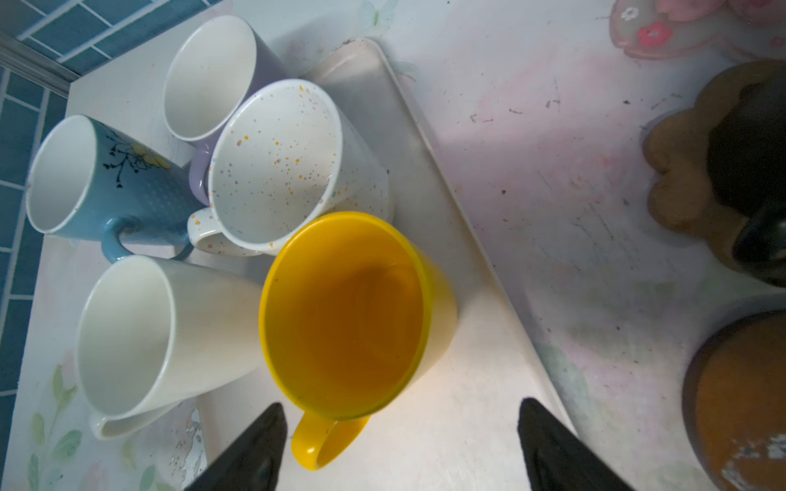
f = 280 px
Please estimate the fingertips' distance from the plain white mug at pixel column 127, row 336. In cm, please. Digits only.
18.3
fingertips—the paw-print coaster at pixel column 676, row 178 distance in cm? Digits only.
20.9
distance camera the speckled cream mug at pixel column 276, row 166
In cm, please. Digits only.
19.1
